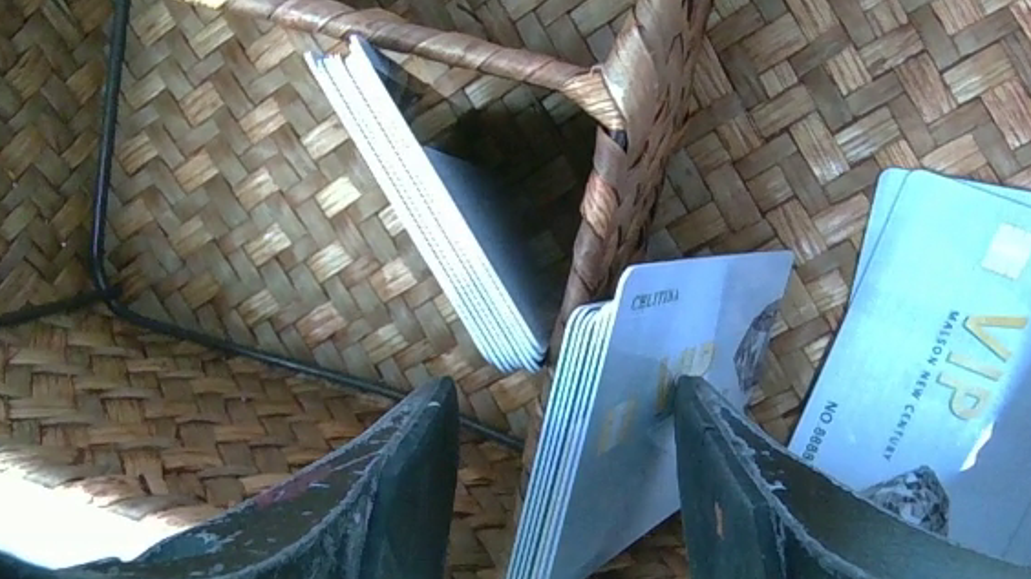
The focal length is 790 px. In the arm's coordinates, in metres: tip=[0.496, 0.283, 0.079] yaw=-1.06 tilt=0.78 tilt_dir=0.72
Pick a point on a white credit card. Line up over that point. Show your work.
White credit card: at (999, 287)
Going straight down, the gripper lands at: (566, 391)
Error right in the picture ≈ 0.090 m
Error up in the picture ≈ 0.017 m
Picture right, in the arm's axes = (cos(yaw), sin(yaw)) = (cos(-1.06), sin(-1.06)) = (0.489, -0.872)
Picture up, in the arm's axes = (-sin(yaw), cos(yaw)) = (0.872, 0.489)
Move = error right × picture right + error up × picture up = 0.090 × (0.489, -0.872) + 0.017 × (0.872, 0.489) = (0.059, -0.070) m
Target = tip + move = (0.496, 0.283) + (0.059, -0.070) = (0.555, 0.213) m
Distance to move = √(0.059² + (-0.070)²) = 0.092 m
Lined up before moving (within 0.02 m)? 0.092 ≥ 0.02, so no
